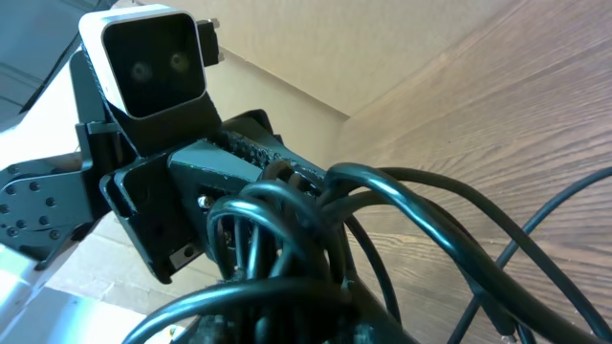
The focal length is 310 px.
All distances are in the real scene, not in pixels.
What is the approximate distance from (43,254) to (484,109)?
0.510m

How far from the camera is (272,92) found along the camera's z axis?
3.315 feet

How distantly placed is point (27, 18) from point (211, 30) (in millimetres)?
3931

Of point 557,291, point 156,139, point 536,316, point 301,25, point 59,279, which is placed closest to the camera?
point 536,316

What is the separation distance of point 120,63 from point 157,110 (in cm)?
2.5

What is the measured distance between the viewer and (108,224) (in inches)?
31.68

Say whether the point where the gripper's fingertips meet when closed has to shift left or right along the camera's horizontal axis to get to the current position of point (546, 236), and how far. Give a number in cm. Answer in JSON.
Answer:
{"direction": "right", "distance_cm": 22.7}

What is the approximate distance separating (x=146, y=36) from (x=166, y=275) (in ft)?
0.379

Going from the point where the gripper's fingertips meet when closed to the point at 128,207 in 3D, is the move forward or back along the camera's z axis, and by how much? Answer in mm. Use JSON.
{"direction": "forward", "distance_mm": 50}

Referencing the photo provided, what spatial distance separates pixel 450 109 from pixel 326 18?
12.58 inches

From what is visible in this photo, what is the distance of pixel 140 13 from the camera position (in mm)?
128

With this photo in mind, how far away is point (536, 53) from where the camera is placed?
388 mm

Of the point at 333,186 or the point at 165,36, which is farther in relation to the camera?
the point at 165,36

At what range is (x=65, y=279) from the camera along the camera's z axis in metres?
0.766

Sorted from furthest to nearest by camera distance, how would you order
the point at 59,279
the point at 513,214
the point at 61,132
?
the point at 61,132 > the point at 59,279 > the point at 513,214

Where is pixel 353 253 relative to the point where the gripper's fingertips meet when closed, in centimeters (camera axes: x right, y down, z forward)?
(10.0, 13.1, 52.3)

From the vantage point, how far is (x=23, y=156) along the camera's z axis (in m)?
0.781

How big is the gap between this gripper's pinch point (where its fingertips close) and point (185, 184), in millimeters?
79

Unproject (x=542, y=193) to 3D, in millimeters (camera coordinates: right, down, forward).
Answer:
(240, 23, 307)

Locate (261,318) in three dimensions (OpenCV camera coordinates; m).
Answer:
(-0.010, 0.035, 0.074)

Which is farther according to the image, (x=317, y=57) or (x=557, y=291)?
(x=317, y=57)

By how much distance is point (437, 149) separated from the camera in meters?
0.499

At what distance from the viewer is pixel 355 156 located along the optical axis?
2.711ft

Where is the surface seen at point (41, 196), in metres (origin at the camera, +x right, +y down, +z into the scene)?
(-0.173, 0.017, 0.202)

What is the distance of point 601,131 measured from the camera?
28.0 cm

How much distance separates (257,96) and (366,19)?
0.481m

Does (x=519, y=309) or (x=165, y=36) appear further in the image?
(x=165, y=36)
